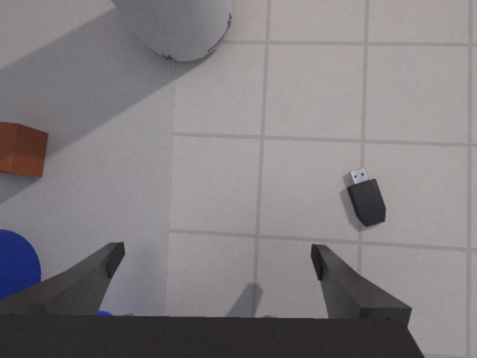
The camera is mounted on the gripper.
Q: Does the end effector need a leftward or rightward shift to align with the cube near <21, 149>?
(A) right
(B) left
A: (B)
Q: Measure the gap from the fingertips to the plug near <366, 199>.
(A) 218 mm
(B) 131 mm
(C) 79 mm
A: (C)
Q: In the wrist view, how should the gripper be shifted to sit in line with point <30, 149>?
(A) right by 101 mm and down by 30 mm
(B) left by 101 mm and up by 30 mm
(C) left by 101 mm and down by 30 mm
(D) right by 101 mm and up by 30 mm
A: (B)
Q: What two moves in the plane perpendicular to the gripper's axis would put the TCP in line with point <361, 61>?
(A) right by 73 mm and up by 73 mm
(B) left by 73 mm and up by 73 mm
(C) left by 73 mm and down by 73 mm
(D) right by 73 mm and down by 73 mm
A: (A)
